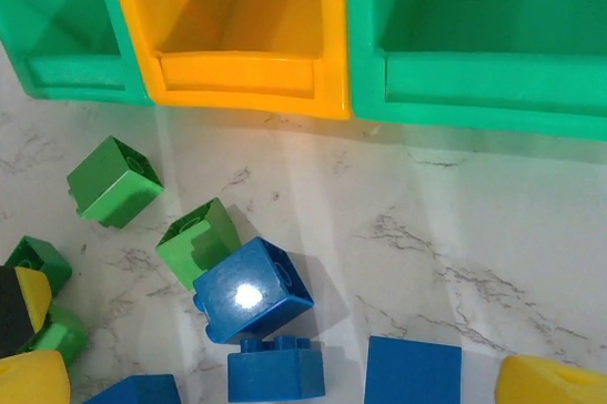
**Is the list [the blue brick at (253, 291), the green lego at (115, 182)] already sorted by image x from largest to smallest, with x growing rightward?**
yes

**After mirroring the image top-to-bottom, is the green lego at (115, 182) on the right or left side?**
left

